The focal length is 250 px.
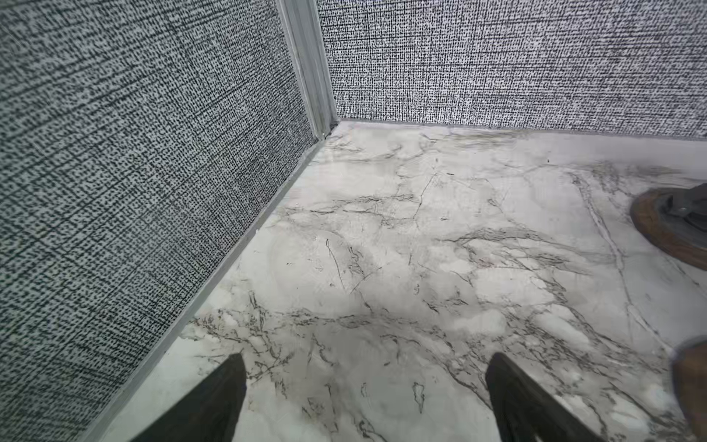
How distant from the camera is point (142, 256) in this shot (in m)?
0.25

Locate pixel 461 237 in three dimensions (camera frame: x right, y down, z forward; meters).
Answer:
(0.098, 0.010, 0.248)

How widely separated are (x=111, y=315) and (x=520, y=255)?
0.38 m

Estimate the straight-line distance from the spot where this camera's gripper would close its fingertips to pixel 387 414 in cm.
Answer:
9.9

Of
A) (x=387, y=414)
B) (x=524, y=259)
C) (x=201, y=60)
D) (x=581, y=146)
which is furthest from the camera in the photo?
(x=581, y=146)

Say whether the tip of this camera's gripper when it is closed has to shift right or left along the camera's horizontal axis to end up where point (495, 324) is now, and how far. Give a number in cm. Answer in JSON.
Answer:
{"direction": "right", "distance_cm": 10.3}

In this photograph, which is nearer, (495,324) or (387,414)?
(387,414)

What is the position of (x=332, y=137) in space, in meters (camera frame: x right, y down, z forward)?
(-0.050, -0.135, 0.402)

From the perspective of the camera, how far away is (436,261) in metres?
0.23

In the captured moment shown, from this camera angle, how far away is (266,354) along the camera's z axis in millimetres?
200

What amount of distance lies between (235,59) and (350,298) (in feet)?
1.01

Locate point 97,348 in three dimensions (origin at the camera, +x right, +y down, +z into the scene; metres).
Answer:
(-0.243, 0.103, 0.224)

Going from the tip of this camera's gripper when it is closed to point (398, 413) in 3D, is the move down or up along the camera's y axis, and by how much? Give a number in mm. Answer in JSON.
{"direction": "down", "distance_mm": 66}

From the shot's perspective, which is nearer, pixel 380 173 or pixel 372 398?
pixel 372 398

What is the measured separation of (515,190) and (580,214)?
61mm

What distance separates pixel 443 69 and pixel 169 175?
39.0 cm

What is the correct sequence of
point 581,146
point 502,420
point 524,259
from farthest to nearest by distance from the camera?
point 581,146 → point 524,259 → point 502,420

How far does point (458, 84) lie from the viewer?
0.39 m

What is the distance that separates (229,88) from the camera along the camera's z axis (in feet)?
1.01

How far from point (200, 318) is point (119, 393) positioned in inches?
4.75

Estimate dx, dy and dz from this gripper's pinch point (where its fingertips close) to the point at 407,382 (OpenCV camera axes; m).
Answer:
(0.032, 0.052, 0.081)

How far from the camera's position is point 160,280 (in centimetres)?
26.7

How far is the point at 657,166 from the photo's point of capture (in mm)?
275

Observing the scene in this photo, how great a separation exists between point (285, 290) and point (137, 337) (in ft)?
0.55

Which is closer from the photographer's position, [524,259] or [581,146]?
[524,259]

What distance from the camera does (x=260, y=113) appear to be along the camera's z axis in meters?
0.36

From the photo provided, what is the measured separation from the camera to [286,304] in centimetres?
22.5
